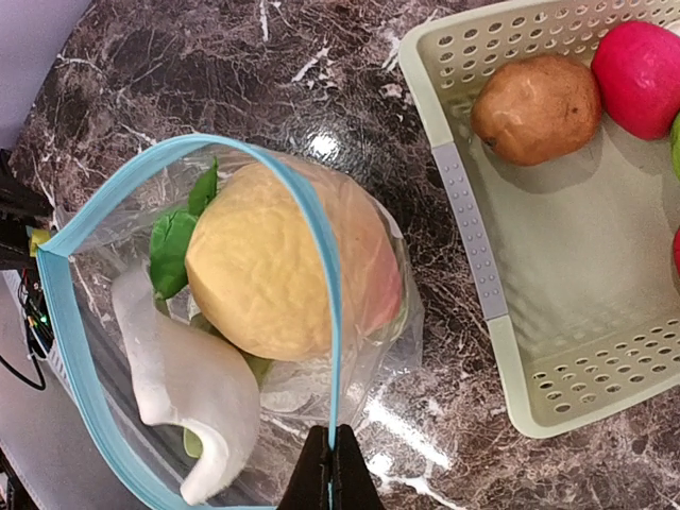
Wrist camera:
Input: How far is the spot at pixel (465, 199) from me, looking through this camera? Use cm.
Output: 14.8
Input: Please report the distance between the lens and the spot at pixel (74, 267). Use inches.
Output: 13.4
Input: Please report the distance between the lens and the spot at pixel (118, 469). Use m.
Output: 0.113
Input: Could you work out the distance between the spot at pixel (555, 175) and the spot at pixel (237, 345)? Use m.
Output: 0.217
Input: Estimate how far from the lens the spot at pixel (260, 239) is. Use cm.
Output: 10.5
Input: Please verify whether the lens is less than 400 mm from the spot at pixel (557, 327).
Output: Yep
